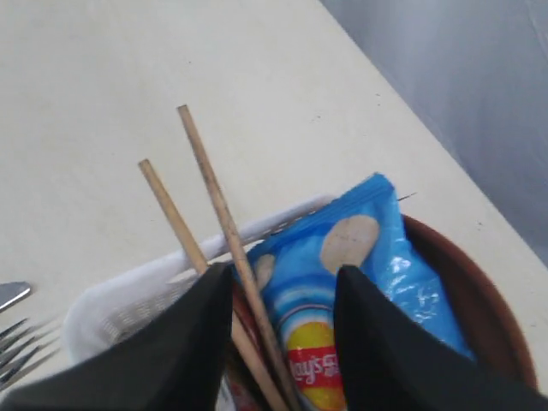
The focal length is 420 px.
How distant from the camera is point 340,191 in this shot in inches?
12.94

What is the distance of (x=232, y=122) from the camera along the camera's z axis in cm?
32.6

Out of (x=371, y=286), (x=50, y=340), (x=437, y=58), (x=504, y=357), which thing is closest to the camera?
(x=371, y=286)

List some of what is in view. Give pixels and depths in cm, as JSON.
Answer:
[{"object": "blue snack packet", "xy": [360, 248], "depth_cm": 17.2}, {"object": "brown plate", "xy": [467, 283], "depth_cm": 16.6}]

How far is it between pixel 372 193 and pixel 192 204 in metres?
0.15

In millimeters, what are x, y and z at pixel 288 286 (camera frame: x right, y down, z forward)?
(7, 46, 199)

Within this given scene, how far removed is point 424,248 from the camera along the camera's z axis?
0.17m

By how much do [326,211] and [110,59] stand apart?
0.739 feet

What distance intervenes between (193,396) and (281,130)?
0.906ft

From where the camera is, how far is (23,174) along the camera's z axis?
26.8cm

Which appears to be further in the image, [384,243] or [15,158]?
[15,158]

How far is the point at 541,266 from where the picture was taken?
1.159 ft

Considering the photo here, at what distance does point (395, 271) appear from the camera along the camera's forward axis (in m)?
0.16

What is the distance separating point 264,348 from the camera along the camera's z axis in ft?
0.65

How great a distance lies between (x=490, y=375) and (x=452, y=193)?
316 mm

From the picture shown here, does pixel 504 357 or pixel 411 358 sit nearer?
pixel 411 358

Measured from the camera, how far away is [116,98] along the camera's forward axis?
1.005 feet

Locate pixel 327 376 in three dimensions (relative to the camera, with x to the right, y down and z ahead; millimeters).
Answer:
(24, 82, 186)
